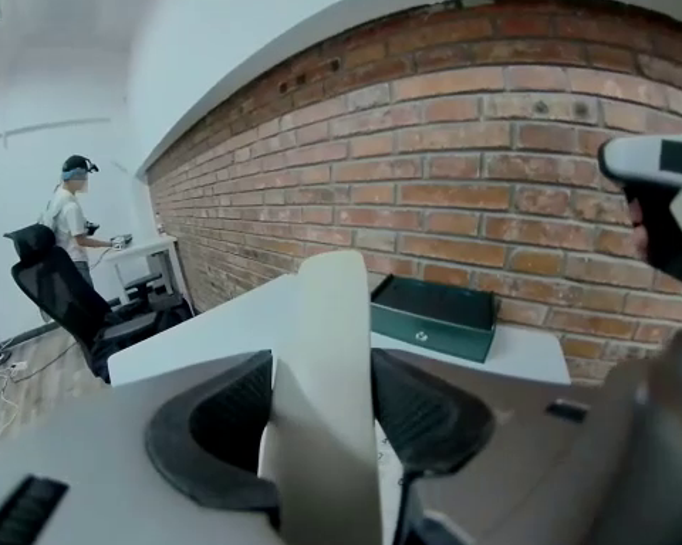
Let me know the depth of the handset at pixel (328, 409). Round it.
9 cm
Give the range difference of the spot at (193, 88) relative to the spot at (239, 71). Round it.
10 cm
I want to know how far the spot at (161, 294) is from the camera. Round it.
215 cm
How far from the camera would you say the spot at (496, 139) is? Round it.
32 cm
